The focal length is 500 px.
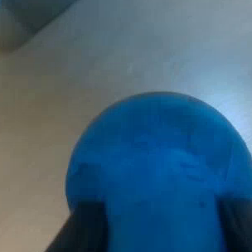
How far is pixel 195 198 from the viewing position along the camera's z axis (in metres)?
0.103

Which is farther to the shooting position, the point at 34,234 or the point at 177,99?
the point at 34,234

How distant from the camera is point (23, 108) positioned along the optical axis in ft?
0.846

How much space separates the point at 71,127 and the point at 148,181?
0.511 ft

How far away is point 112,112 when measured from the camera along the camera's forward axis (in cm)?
12.4

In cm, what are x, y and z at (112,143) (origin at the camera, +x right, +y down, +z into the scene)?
(-0.3, 0.4, 11.8)

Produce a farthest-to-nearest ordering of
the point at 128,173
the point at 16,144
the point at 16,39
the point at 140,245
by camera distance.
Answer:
the point at 16,144 → the point at 16,39 → the point at 128,173 → the point at 140,245

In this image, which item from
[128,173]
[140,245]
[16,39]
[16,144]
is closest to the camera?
[140,245]

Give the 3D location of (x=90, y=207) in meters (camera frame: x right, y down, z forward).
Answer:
(-0.008, 0.018, 0.113)

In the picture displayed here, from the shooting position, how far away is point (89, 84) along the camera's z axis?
25.9 cm

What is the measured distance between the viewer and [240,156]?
126 millimetres

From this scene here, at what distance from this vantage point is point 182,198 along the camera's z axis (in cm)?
10.2

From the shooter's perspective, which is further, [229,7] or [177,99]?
[229,7]

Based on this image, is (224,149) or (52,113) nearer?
(224,149)

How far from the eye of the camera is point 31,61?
25.7cm

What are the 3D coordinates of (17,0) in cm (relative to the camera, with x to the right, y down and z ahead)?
(-4.5, -5.2, 21.0)

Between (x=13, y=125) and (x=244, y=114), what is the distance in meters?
0.120

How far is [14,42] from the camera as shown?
238 mm

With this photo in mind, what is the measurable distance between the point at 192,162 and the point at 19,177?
160mm

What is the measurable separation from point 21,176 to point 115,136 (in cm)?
15.0

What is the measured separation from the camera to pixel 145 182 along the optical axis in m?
0.106

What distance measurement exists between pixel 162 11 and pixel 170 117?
15.1 cm

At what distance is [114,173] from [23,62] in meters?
0.159
